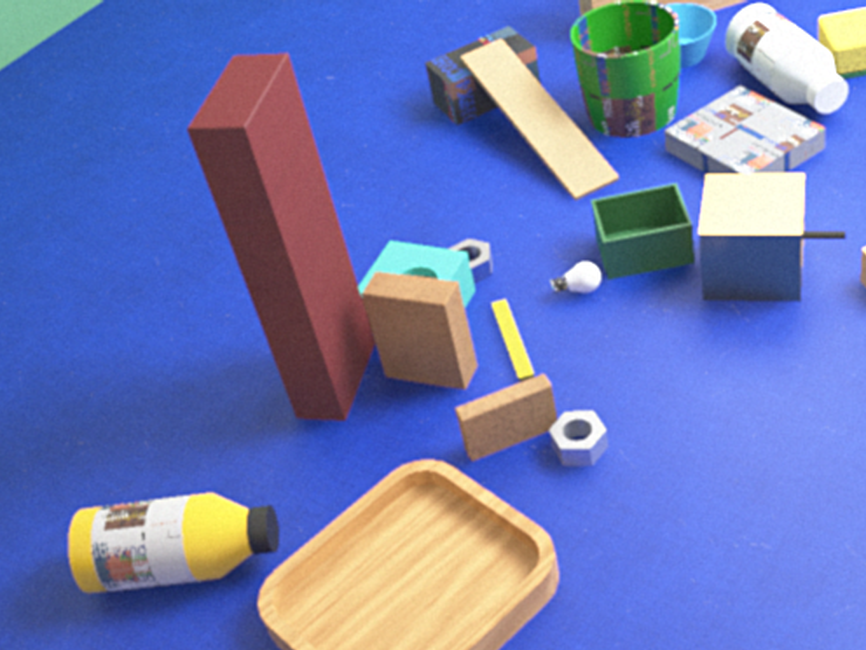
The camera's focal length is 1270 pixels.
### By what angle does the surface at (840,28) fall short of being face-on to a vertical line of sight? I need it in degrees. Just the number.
0

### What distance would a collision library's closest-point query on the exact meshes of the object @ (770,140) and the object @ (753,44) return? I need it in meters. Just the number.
0.014

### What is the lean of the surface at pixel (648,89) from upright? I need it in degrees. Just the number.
4

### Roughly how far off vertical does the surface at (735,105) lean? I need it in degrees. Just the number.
90

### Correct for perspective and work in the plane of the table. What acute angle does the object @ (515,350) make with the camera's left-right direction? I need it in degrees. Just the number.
79

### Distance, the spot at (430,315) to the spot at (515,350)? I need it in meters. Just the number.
0.086

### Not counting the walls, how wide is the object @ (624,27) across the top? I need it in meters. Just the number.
0.084

